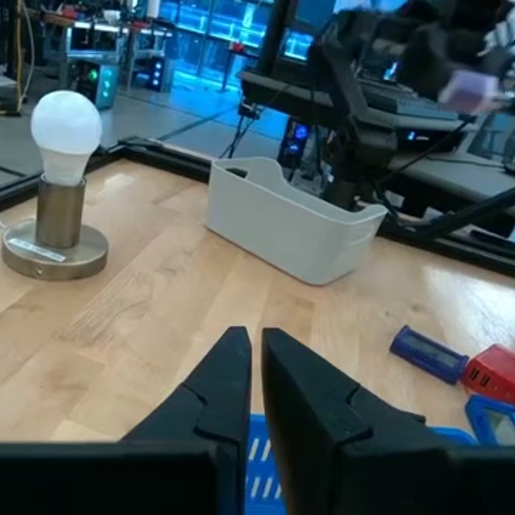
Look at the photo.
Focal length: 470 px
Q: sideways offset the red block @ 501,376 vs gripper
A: Right by 23.0 centimetres.
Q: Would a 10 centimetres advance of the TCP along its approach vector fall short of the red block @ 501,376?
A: Yes.
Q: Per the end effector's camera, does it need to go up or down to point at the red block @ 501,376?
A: Down.
